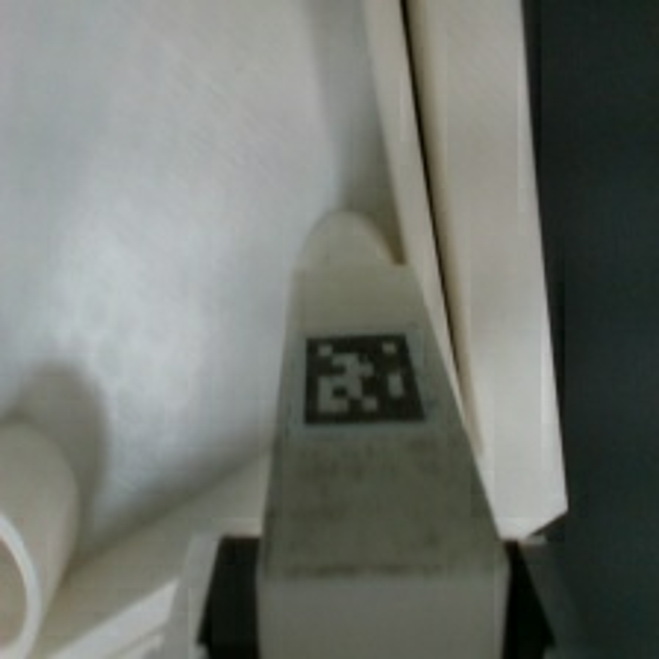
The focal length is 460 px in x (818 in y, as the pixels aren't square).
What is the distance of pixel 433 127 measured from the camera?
0.11 metres

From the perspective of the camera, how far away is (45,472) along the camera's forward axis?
0.15 meters

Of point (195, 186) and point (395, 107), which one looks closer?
point (395, 107)

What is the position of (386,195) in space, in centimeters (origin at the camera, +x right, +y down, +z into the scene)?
(1.5, -2.1, 13.6)

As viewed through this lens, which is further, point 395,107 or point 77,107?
point 77,107

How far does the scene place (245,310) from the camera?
0.467ft

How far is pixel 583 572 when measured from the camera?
16.6cm

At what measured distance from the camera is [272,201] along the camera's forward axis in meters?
0.14

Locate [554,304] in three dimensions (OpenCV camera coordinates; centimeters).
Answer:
(6.8, -0.3, 14.5)

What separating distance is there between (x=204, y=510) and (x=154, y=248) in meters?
0.05

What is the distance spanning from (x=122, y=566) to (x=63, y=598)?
23 millimetres

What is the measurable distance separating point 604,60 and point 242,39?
101mm

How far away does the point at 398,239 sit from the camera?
138 millimetres

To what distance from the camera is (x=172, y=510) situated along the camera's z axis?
0.511 ft

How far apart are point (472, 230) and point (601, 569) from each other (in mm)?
104

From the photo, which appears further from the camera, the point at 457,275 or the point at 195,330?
the point at 195,330

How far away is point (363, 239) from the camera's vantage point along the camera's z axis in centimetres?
13.0

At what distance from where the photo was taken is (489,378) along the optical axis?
118 mm

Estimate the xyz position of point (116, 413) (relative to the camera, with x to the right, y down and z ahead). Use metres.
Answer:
(-0.070, 0.016, 0.149)

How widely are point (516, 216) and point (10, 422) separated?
0.15 meters
